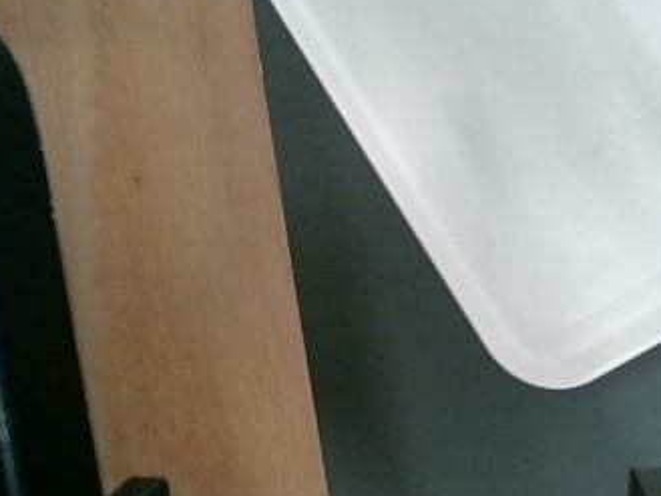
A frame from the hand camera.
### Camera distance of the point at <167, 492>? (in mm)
149

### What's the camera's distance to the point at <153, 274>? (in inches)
7.0

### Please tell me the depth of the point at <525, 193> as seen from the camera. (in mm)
331

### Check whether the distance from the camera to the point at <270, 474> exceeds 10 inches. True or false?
false

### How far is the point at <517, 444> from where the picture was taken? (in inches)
14.0

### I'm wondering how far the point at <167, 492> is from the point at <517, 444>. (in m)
0.241

